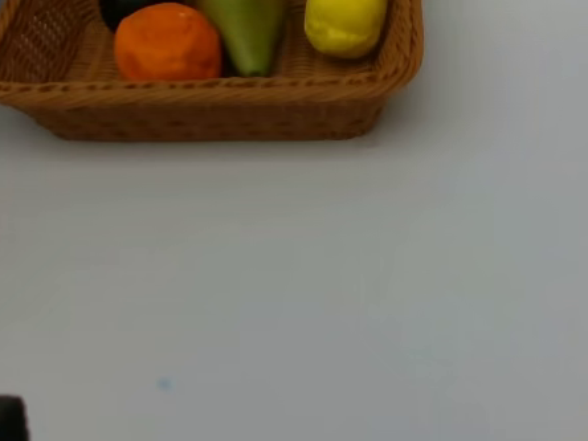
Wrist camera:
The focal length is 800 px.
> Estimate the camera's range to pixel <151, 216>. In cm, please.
52.2 cm
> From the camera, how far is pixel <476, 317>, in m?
0.445 m
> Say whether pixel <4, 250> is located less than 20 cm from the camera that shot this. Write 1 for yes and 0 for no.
0
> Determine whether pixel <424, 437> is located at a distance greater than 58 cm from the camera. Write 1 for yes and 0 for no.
0
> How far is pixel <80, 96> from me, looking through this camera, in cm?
50.3 cm
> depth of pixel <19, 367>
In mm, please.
451 mm
